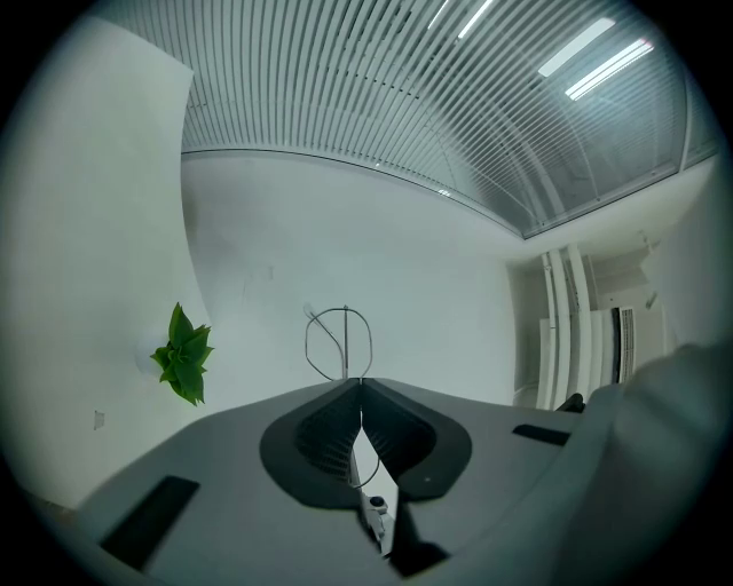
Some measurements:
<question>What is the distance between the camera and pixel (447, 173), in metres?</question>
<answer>~0.531m</answer>
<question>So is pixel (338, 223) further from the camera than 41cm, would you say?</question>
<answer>yes</answer>
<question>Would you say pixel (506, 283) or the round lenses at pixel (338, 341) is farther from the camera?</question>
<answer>pixel (506, 283)</answer>
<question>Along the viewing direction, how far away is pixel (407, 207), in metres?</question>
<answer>~0.663m</answer>
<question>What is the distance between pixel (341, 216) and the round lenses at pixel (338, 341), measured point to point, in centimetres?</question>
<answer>~51.0cm</answer>
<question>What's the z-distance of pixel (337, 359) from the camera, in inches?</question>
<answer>~24.8in</answer>
